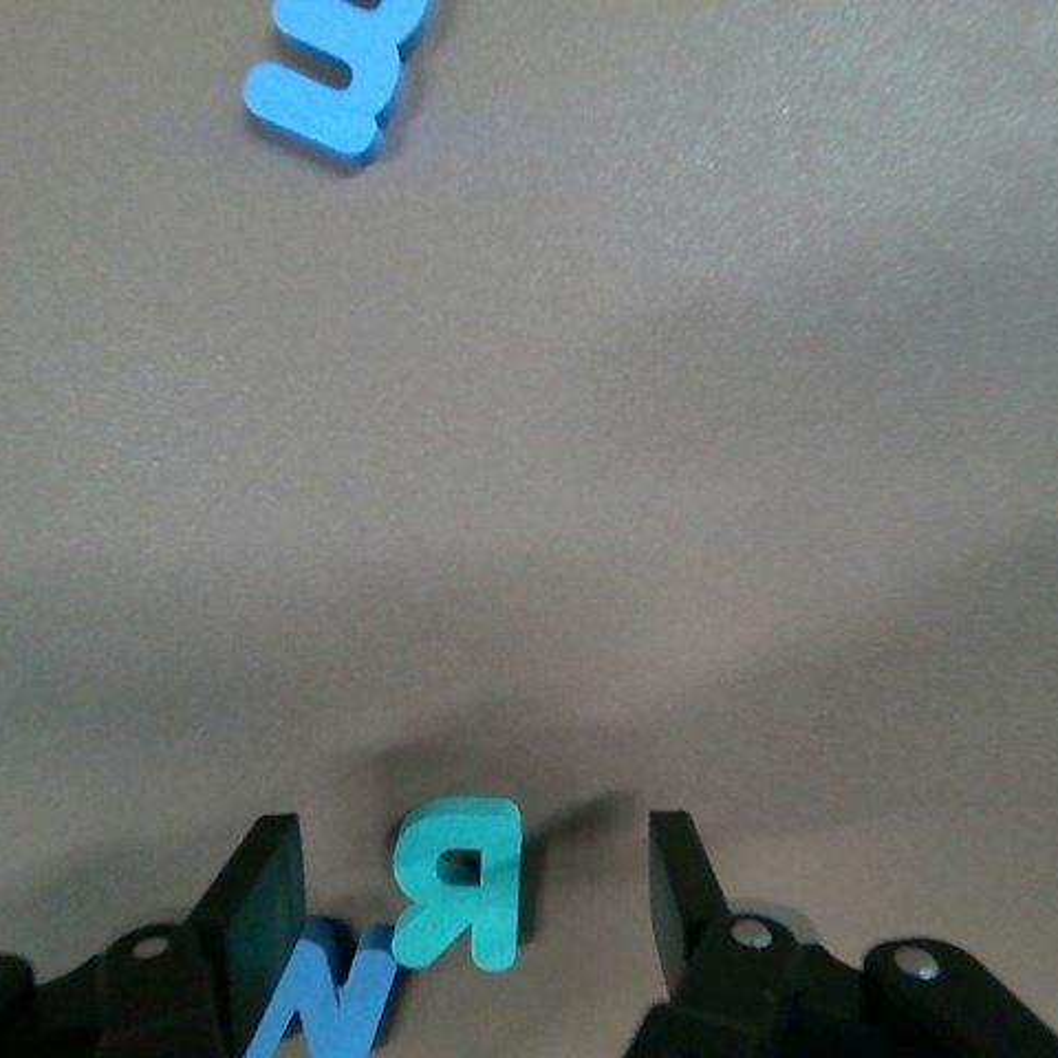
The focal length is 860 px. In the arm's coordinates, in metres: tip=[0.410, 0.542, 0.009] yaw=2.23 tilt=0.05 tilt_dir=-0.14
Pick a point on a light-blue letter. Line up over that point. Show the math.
Light-blue letter: pixel (455, 898)
Spot straight below the gripper: (477, 831)
Error right in the image ≈ -0.005 m
Error up in the image ≈ -0.014 m
Image right, in the arm's axes = (cos(yaw), sin(yaw)) = (cos(2.23), sin(2.23)) = (-0.612, 0.790)
Image up, in the arm's axes = (-sin(yaw), cos(yaw)) = (-0.790, -0.612)
Move = error right × image right + error up × image up = -0.005 × (-0.612, 0.790) + (-0.014) × (-0.790, -0.612) = (0.014, 0.005) m
Goal = tip + move = (0.410, 0.542) + (0.014, 0.005) = (0.424, 0.547) m
Length of the move = √(0.014² + 0.005²) = 0.015 m
Lined up to begin with (within 0.02 m)? 0.015 < 0.02, so yes
